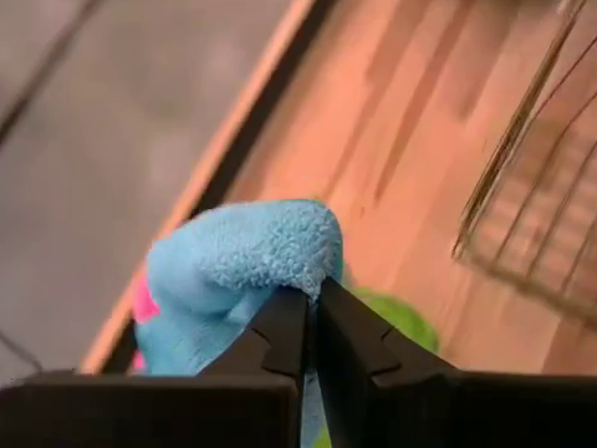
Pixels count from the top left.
The point at x=274, y=210 appears at a camera distance of 109 mm.
The blue towel at x=284, y=266 appears at a camera distance of 97 mm.
The point at x=331, y=49 appears at a camera distance of 447 mm.
The point at x=51, y=351 appears at a camera distance of 1251 mm.
The point at x=124, y=45 appears at a camera distance of 1550 mm.
The point at x=493, y=278 appears at a camera distance of 366 mm.
